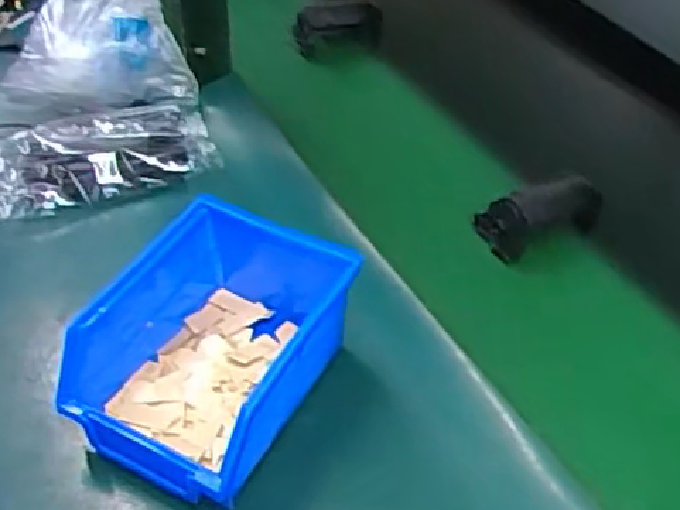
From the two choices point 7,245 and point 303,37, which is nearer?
point 7,245

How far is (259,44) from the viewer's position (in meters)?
0.767

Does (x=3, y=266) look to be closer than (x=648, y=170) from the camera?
Yes

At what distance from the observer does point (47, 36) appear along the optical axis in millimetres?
634

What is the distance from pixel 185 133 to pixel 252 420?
11.20 inches

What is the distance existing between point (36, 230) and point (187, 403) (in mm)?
206

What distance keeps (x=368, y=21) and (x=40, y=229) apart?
329mm

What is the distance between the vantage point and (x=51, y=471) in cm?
46.6

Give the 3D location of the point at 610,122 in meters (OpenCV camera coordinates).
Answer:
(0.223, -0.110, 0.731)

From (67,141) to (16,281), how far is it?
106 millimetres

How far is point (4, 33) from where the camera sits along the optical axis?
0.768 metres

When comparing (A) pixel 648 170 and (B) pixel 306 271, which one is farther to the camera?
(A) pixel 648 170

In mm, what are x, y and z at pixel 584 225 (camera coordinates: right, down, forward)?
(159, -19, 579)

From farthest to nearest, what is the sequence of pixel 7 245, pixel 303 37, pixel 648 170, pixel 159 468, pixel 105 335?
1. pixel 303 37
2. pixel 648 170
3. pixel 7 245
4. pixel 105 335
5. pixel 159 468

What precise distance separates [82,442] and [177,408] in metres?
0.056

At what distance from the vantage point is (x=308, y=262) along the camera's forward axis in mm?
491

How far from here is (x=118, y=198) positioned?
2.014ft

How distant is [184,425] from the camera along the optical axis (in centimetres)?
46.9

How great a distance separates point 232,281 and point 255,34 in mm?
321

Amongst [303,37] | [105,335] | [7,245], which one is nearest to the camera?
[105,335]

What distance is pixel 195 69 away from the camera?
67.8cm

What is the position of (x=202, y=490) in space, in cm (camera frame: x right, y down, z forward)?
(-6.6, 11.3, 42.4)

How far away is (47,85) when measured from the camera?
656mm
